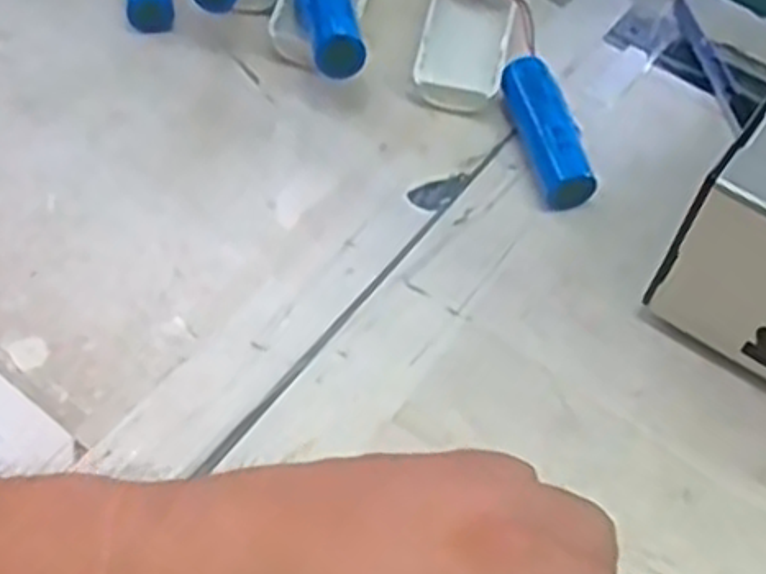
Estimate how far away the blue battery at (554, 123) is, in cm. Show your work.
Opposite edges: (517, 58), (577, 207)
Real size ≈ 7.1 cm
Apparent size = sqrt((577 - 517)^2 + (207 - 58)^2) = 161 px
Focal length ≈ 1020 px
Depth = focal length * real size / apparent size = 1020 * 7.1 / 161 = 45.0 cm
